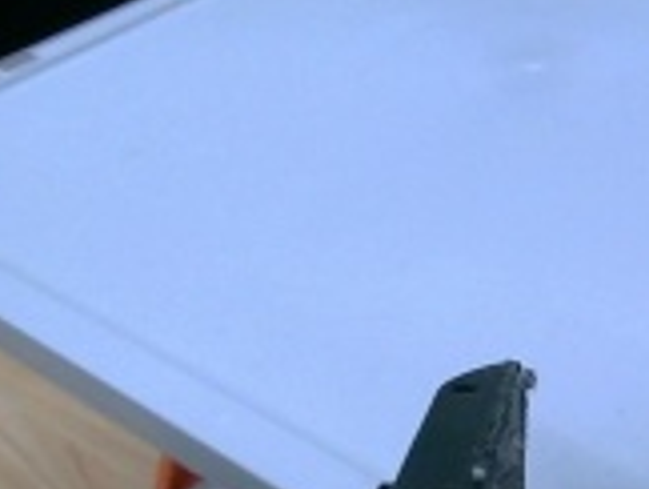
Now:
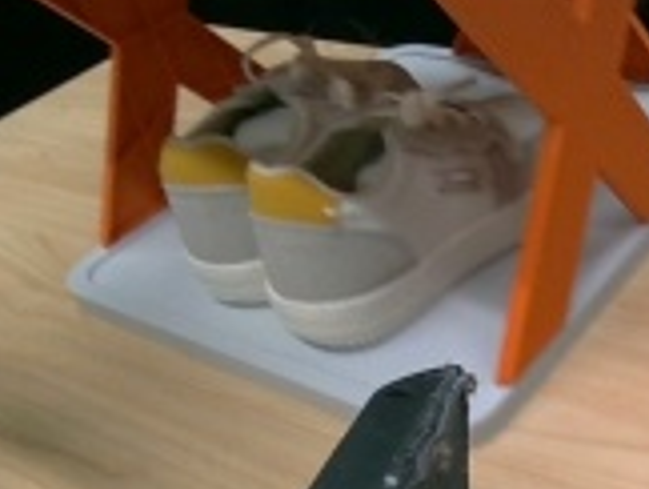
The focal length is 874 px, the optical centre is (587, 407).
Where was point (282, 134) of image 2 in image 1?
out of view
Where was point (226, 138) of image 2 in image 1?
hidden
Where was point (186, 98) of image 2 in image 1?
hidden
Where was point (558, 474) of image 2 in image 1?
out of view
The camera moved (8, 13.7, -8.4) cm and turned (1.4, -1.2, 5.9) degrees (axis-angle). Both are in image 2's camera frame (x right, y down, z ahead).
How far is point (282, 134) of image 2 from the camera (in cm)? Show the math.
In image 1: out of view, so can't triangulate
Depth ~ 32.6 cm
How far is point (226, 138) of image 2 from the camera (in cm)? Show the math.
In image 1: hidden, so can't triangulate
Depth ~ 33.7 cm
